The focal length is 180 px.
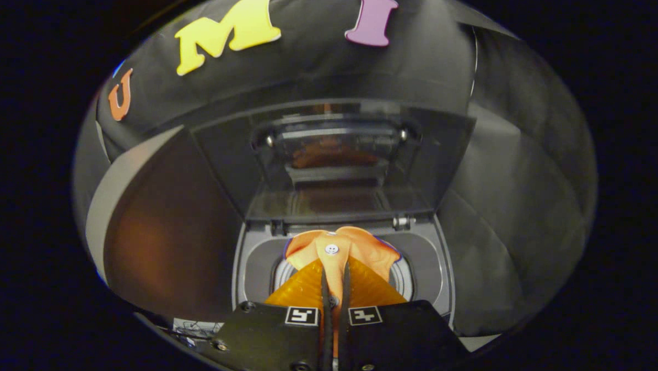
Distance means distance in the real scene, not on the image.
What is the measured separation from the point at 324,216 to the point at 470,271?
0.64 m

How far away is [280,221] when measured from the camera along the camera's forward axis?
281 millimetres

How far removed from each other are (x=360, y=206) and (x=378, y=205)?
2.9 centimetres

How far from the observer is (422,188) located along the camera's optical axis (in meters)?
0.25

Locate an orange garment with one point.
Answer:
[341,251]

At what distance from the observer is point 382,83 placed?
1.556 ft

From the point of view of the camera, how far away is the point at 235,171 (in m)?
0.22

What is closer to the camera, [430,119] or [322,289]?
[322,289]

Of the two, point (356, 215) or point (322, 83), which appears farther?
point (322, 83)

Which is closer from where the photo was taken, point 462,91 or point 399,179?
point 399,179

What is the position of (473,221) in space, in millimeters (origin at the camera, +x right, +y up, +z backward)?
(521, -146, -472)

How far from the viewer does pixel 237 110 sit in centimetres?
49.0

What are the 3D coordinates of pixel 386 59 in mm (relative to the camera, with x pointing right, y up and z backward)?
(174, 464, -402)

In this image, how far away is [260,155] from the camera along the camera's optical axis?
0.21 m

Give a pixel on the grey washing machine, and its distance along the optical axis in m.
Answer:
(432, 263), 0.220 m

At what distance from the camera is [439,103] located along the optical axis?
449mm

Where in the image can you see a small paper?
(192, 327)

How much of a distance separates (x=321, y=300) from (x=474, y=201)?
2.121ft

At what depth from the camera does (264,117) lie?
0.17m

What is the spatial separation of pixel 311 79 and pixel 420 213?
1.694 feet
